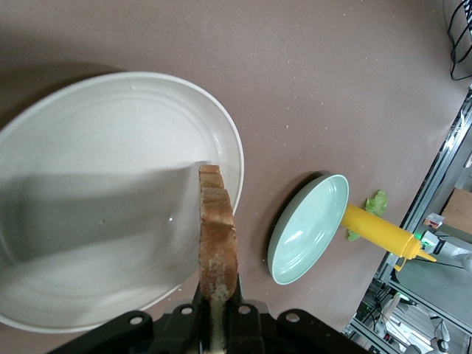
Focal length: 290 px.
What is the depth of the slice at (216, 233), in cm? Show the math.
Actual size ≈ 1.6 cm
Endpoints: (200, 233), (235, 233)
Size in the image = 235 − 200 = 35 px
Depth = focal length × actual size ÷ size in the image = 290 × 1.6 ÷ 35 = 13.3 cm
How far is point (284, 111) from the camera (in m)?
0.315
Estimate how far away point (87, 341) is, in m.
0.097
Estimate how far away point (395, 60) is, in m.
0.468
